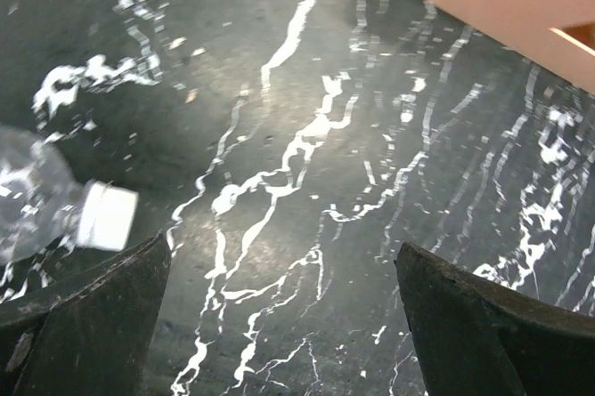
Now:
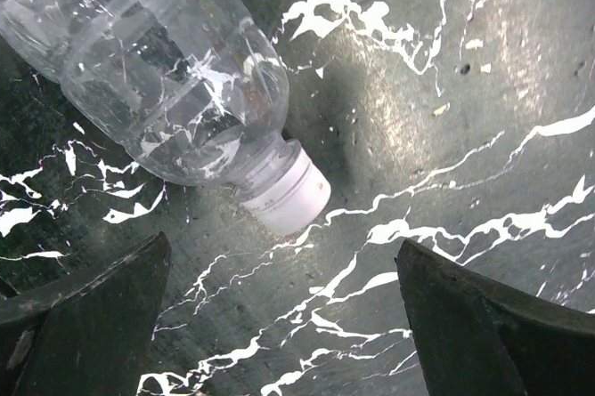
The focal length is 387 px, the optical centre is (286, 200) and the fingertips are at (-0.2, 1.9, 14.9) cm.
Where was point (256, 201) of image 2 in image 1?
[81, 236]
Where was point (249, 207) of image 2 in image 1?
[81, 243]
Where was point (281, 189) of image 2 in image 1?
[88, 218]
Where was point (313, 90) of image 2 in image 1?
[94, 140]
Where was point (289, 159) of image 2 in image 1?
[86, 194]
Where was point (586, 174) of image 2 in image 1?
[325, 73]
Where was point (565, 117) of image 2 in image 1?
[277, 47]
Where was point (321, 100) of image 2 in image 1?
[104, 143]
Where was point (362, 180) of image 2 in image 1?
[177, 176]
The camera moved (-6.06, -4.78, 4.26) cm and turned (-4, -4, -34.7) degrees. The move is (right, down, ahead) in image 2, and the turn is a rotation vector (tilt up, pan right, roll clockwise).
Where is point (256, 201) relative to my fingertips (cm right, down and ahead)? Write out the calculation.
Match in image 1: (81, 236)
Lens distortion: small
Without the rotation = (81, 236) rotated by (4, 4, 34.7) degrees = (135, 98)
Disparity in x = 135 - 256 = -121 px
Pixels from centre = 135 - 286 = -151 px
Depth = (focal length × move right - pixels from centre × move ahead) / disparity = (387 × (-6.06) - (-151) × 4.26) / (-121) = (-2345.22 - (-643.26)) / (-121) = -1701.96 / (-121) = 14.1 cm
Right of the camera = (x - centre x) × depth / focal length = (256 - 286) × 14.1 / 387 = -1.1 cm
Down from the camera = (y - centre y) × depth / focal length = (201 - 200) × 14.1 / 387 = 0.0 cm
Offset = (right, down, depth) - fingertips = (-1.1, 0.0, 14.1) - (-0.2, 1.9, 14.9) = (-0.9, -1.9, -0.8) cm
Is that point where the fingertips would close? no
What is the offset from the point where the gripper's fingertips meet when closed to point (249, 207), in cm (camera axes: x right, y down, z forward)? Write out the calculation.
Match in image 1: (81, 243)
Lens distortion: small
Without the rotation = (81, 243) rotated by (4, 4, 34.7) degrees = (131, 104)
Disparity in x = 131 - 249 = -118 px
Pixels from centre = 131 - 286 = -155 px
Depth = (focal length × move right - pixels from centre × move ahead) / disparity = (387 × (-6.06) - (-155) × 4.26) / (-118) = (-2345.22 - (-660.3)) / (-118) = -1684.92 / (-118) = 14.3 cm
Right of the camera = (x - centre x) × depth / focal length = (249 - 286) × 14.3 / 387 = -1.4 cm
Down from the camera = (y - centre y) × depth / focal length = (207 - 200) × 14.3 / 387 = 0.3 cm
Offset = (right, down, depth) - fingertips = (-1.4, 0.3, 14.3) - (-0.2, 1.9, 14.9) = (-1.2, -1.6, -0.6) cm
Is that point where the fingertips would close? maybe
